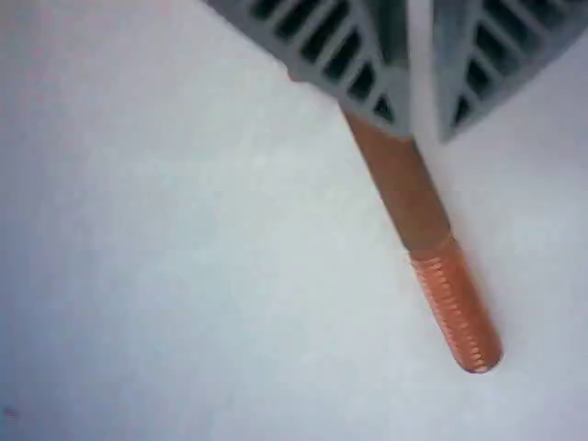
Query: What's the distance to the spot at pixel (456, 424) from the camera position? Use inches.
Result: 6.2 in.
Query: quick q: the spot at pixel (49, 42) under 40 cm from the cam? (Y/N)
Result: Y.
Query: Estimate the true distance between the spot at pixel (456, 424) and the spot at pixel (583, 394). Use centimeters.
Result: 5.1 cm.
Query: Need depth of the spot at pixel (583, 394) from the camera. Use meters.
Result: 0.158 m.
